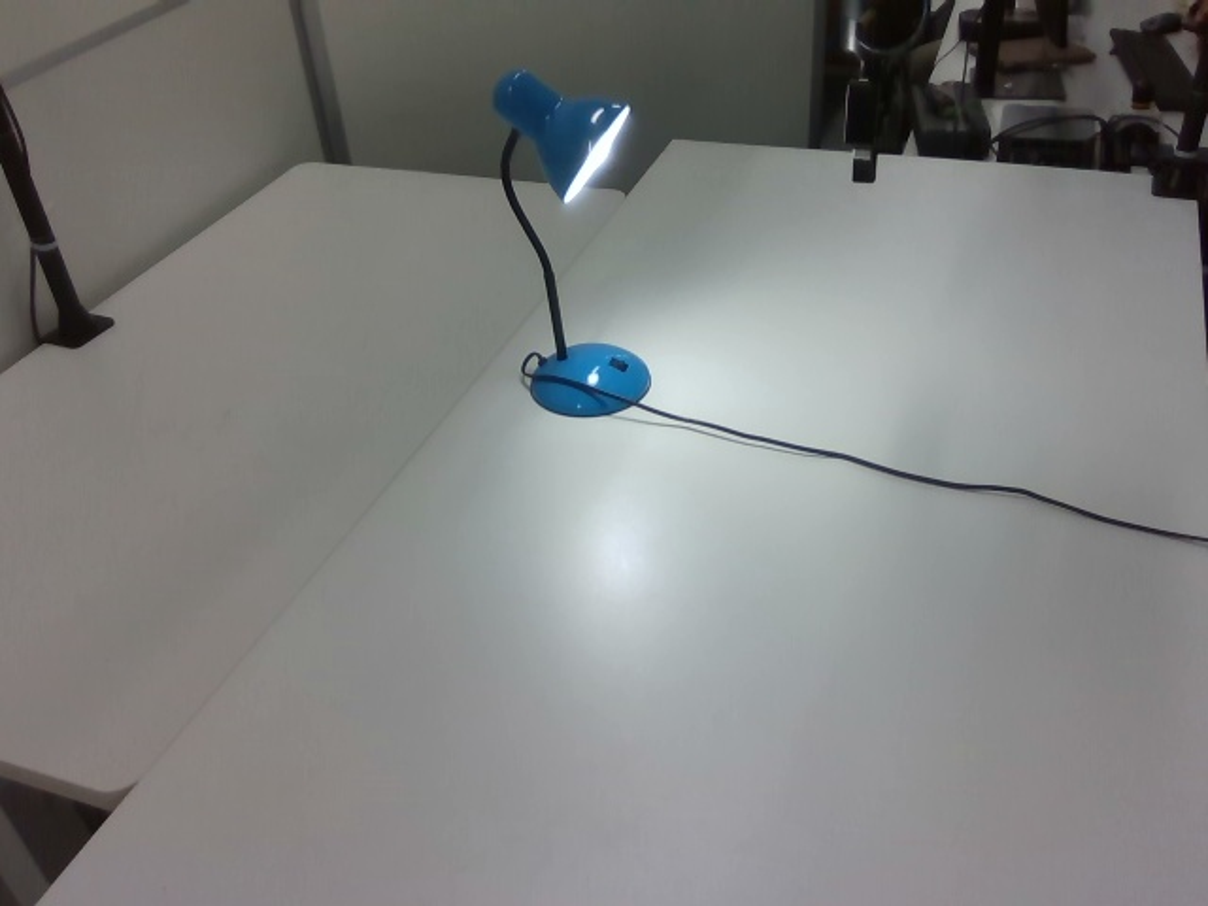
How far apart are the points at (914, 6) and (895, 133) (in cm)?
15.5
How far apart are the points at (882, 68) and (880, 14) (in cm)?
5.0
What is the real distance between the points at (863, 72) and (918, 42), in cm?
5.5
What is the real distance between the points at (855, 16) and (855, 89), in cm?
6.5
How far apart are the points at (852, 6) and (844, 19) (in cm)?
1.6
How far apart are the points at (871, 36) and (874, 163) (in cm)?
11.5
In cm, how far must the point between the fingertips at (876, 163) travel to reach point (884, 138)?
4.4
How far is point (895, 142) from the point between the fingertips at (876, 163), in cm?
4.4
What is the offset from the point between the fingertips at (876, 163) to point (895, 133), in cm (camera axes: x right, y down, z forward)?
2.3, -3.5, 1.8
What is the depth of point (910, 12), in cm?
102.5
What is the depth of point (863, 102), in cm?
104.1
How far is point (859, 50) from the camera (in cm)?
104.8
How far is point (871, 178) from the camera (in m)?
1.101
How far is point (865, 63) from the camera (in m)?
1.052
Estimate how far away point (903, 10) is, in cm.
102.1
